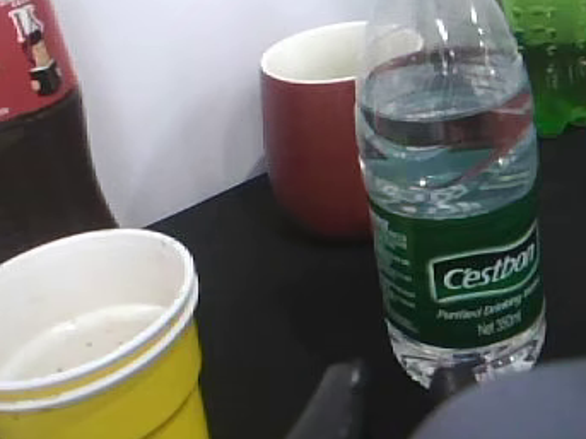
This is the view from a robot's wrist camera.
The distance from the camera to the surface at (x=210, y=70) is 436mm.
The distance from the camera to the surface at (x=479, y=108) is 241mm.
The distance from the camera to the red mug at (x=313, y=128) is 364mm.
